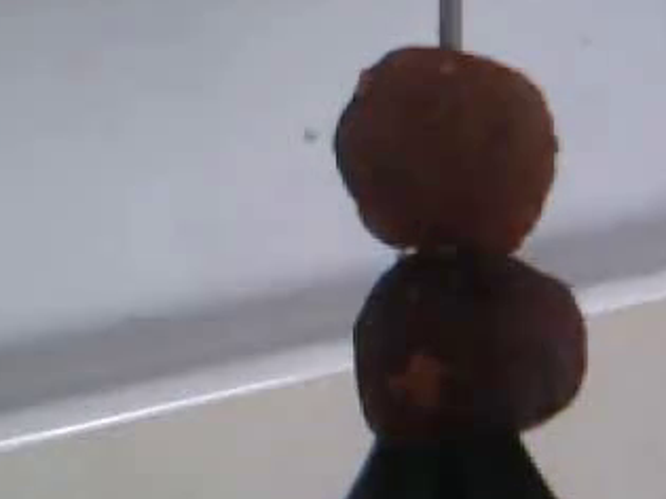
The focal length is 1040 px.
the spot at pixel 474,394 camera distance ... 10 cm
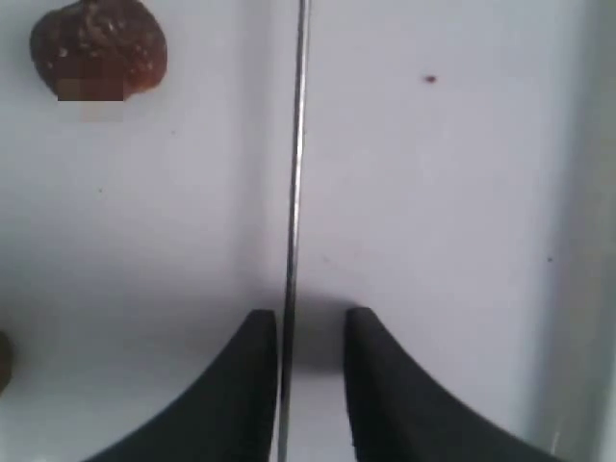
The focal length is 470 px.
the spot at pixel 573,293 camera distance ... 11 cm
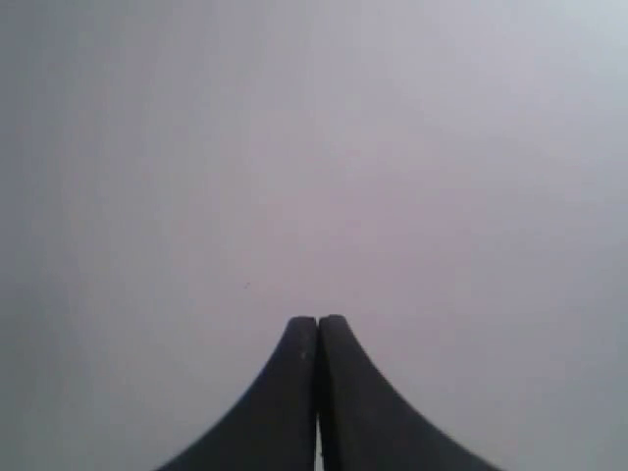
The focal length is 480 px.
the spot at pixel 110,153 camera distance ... 41 cm
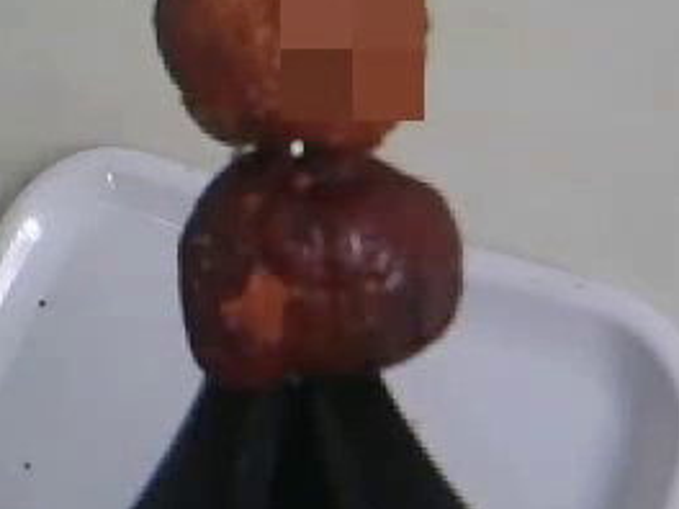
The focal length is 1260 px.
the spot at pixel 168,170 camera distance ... 33 cm
